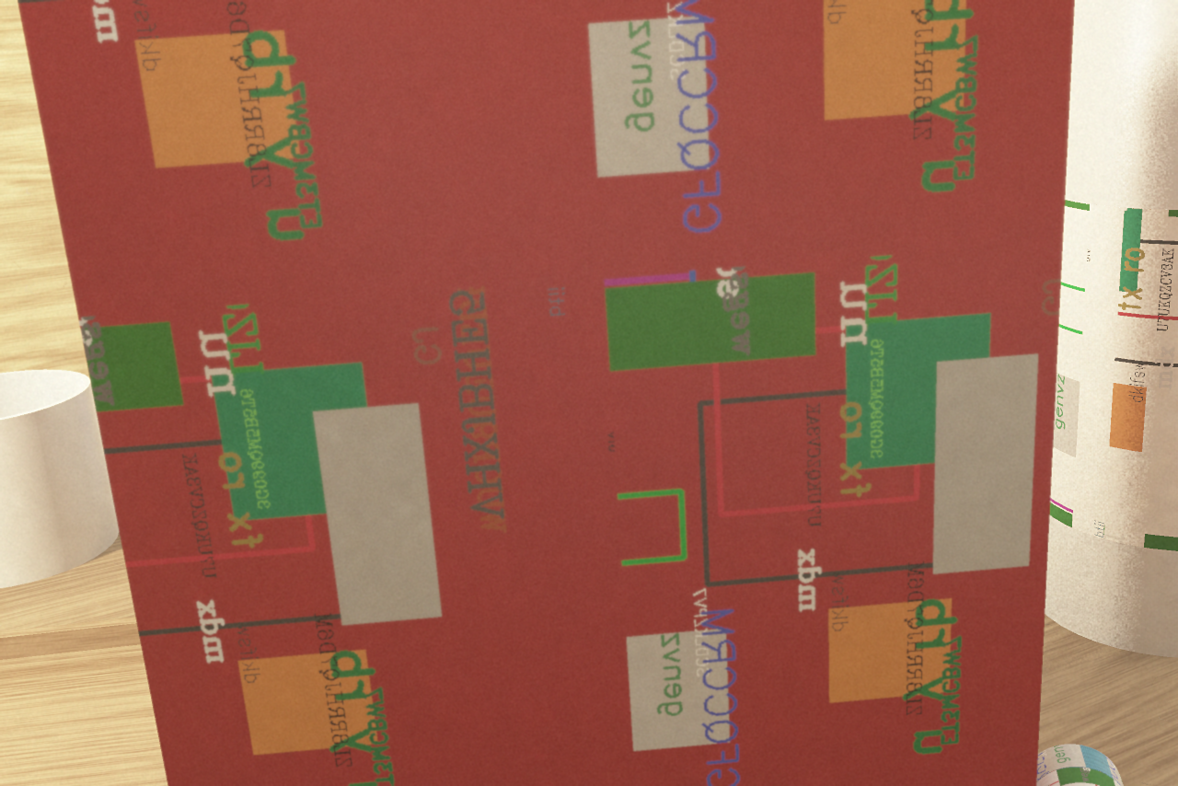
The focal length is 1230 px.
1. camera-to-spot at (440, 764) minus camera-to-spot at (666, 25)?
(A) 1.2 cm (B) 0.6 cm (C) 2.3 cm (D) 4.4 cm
(D) 4.4 cm
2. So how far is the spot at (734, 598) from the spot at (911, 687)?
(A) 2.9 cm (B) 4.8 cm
(B) 4.8 cm
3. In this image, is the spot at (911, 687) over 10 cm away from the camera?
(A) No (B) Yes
(B) Yes
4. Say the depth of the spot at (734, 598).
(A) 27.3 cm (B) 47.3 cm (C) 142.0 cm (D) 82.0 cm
(A) 27.3 cm
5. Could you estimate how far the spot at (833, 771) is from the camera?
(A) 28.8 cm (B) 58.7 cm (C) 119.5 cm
(A) 28.8 cm
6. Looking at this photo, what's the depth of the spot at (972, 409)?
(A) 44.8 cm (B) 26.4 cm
(B) 26.4 cm
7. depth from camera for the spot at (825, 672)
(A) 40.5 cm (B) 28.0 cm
(B) 28.0 cm
